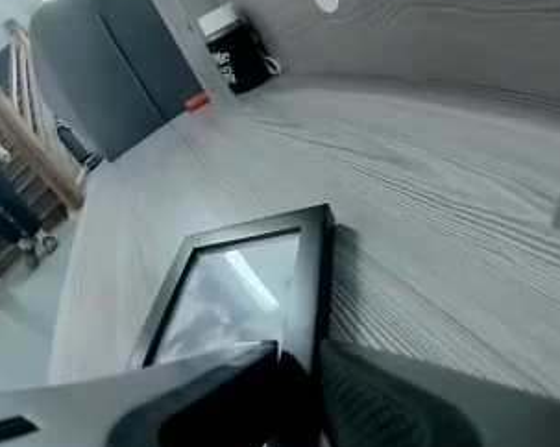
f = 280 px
[request] Quick one: point x=69, y=202 nearer the lens than point x=161, y=342? (Y/N)
[reply] N
[request] Quick one: point x=366, y=87 nearer the lens than point x=215, y=266? (Y/N)
[reply] N
[request] Quick one: point x=237, y=209 nearer the lens than point x=400, y=265? (Y/N)
[reply] N
